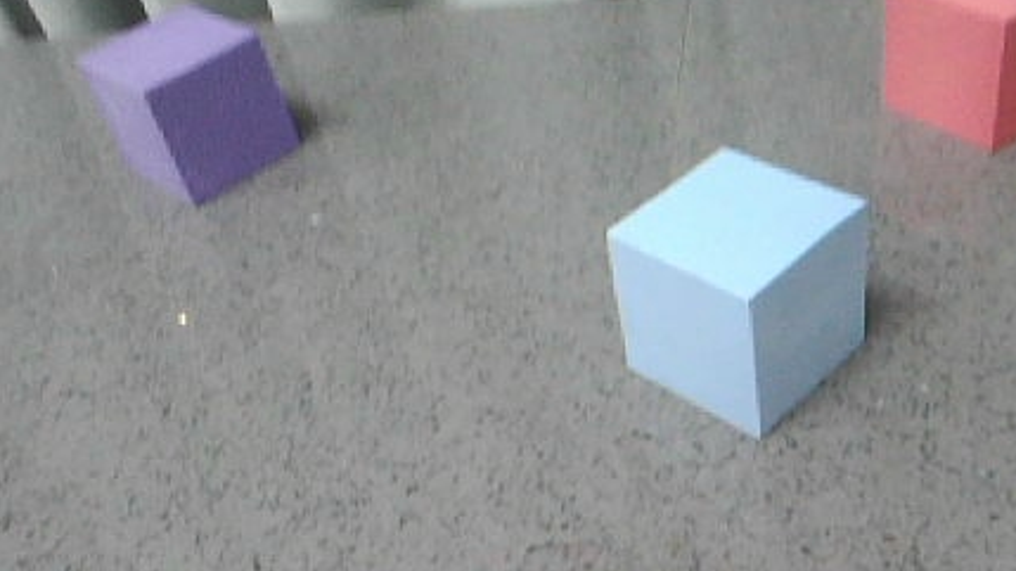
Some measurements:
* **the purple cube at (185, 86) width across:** 76 mm
